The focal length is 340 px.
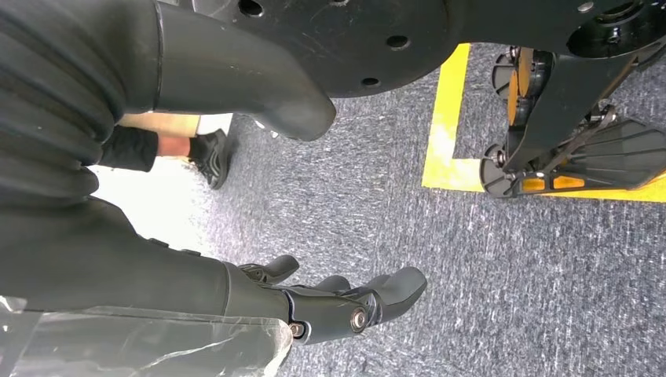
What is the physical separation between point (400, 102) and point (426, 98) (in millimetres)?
77

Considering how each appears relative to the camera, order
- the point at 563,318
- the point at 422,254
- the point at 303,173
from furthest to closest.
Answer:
the point at 303,173 > the point at 422,254 > the point at 563,318

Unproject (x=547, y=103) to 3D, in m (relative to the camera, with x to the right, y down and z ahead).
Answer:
(0.187, -0.078, 0.292)

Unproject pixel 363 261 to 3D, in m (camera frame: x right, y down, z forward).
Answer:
(0.076, 0.165, 0.821)

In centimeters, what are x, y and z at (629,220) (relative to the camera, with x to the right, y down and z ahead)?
(41.9, 3.8, 47.1)

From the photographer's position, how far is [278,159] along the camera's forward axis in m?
1.224

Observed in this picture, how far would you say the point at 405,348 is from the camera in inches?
27.02

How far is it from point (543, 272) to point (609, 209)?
5.20 inches

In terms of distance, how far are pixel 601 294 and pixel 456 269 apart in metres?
0.221

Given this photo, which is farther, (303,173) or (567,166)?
(303,173)

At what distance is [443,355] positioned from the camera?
0.624m

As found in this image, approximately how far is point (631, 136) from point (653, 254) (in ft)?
0.538

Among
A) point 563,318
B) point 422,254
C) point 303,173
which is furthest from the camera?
point 303,173

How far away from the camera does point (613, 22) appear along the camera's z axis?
0.206m

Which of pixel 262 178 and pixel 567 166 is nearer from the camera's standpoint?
pixel 567 166

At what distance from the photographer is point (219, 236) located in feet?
4.747

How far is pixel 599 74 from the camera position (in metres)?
0.243

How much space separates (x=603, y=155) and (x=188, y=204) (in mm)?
1652

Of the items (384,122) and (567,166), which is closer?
(567,166)

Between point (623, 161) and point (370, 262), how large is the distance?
50.8 centimetres

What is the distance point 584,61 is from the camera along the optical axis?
0.752 feet

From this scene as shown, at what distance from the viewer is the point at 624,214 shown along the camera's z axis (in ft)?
1.561

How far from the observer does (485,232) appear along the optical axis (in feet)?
2.029
